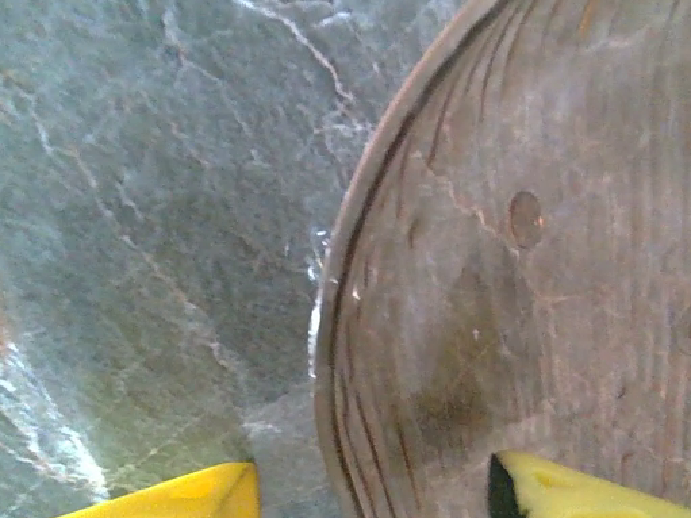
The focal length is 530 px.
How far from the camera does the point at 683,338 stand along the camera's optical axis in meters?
0.097

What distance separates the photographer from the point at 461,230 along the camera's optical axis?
81 millimetres

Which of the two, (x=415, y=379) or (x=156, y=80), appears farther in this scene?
(x=415, y=379)

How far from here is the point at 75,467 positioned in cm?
8.4

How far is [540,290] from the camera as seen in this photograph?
3.45 inches

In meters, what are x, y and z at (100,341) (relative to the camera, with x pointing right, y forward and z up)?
(-0.035, 0.078, -0.012)

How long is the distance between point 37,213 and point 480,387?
0.073 meters

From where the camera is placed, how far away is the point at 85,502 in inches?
3.40

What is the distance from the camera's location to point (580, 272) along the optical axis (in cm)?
8.8

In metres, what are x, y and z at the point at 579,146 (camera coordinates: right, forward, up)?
(0.036, 0.080, 0.017)

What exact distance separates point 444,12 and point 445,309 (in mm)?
43

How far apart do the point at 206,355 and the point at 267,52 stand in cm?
4.4

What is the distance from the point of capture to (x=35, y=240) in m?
0.071

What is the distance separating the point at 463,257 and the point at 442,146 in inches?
0.70

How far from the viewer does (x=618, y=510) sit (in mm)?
66

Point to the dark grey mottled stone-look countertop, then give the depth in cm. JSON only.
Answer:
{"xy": [108, 230], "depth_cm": 7.3}

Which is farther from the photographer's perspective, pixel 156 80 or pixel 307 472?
pixel 307 472
